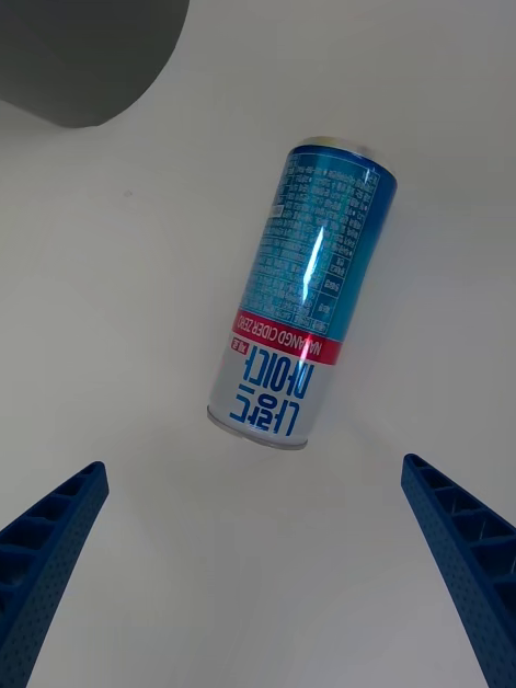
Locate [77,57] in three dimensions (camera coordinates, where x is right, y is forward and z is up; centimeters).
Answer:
(-9.8, 23.2, 15.5)

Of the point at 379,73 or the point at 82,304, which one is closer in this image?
the point at 379,73

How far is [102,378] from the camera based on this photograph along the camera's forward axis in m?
0.284

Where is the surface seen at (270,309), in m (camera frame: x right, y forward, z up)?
(0.005, 0.185, 0.015)

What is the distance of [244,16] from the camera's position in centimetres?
25.1

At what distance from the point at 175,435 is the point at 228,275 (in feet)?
0.333

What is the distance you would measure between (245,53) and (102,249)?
5.83 inches

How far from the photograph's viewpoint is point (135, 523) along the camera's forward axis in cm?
27.1

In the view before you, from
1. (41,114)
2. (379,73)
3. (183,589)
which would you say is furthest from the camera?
(41,114)

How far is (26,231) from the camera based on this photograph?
314mm

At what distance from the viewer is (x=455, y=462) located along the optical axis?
202mm

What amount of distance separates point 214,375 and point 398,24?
208mm

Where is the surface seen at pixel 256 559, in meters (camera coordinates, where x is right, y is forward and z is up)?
(-0.001, 0.239, -0.121)

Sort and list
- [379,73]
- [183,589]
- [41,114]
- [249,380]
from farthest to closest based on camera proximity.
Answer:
[41,114] → [183,589] → [379,73] → [249,380]

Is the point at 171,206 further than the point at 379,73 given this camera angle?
Yes

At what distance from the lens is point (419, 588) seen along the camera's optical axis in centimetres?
20.7

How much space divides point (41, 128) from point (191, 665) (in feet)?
1.223

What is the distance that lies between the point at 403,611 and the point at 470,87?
25.7 centimetres

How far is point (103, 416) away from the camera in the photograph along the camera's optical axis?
11.13 inches

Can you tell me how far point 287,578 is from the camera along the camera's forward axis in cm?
23.2

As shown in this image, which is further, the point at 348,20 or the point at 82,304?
the point at 82,304

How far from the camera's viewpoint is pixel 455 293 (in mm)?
205
